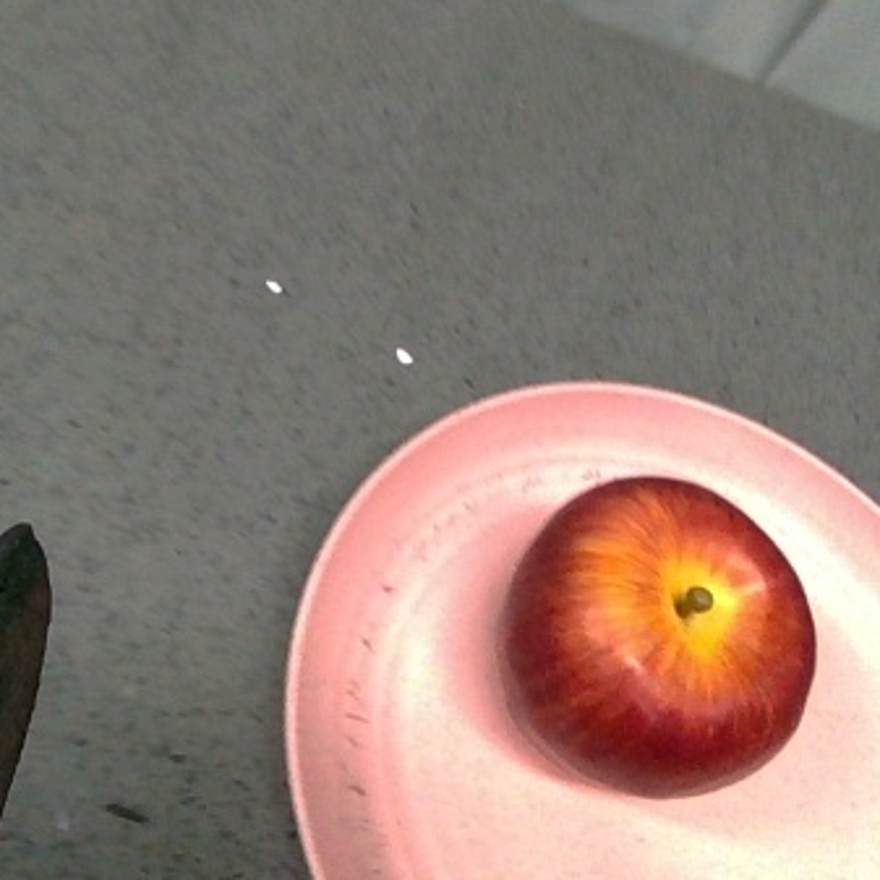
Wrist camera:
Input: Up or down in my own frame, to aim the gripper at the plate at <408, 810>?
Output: Down
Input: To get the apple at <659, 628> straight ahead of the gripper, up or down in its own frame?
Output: Down
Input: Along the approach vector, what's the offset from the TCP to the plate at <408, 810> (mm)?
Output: 100 mm
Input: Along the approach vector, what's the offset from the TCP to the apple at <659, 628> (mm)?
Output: 105 mm
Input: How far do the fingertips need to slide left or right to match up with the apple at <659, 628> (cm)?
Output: Right: 5.7 cm
